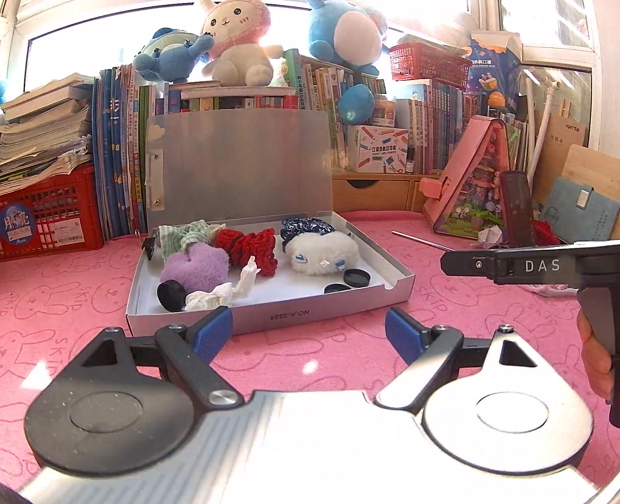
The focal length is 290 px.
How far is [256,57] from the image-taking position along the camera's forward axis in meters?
0.461

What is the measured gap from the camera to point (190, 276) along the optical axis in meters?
0.283

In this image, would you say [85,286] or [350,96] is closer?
[85,286]

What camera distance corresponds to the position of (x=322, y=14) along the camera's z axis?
0.458 m

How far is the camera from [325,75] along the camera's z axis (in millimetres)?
512

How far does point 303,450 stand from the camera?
0.143 ft

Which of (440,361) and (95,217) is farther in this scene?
(95,217)

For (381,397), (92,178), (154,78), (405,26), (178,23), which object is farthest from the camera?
(405,26)

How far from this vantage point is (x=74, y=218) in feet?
1.182

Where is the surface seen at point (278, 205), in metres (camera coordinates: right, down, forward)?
(-0.053, -0.063, 0.478)

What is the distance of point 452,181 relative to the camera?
504 mm

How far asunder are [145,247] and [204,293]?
13.5 cm

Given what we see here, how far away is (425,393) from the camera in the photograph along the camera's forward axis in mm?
62

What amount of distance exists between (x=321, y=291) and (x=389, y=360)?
0.395 ft

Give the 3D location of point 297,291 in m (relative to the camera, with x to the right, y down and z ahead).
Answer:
(-0.015, 0.054, 0.326)

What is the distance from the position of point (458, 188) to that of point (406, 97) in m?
0.272

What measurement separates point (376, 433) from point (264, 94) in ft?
1.686
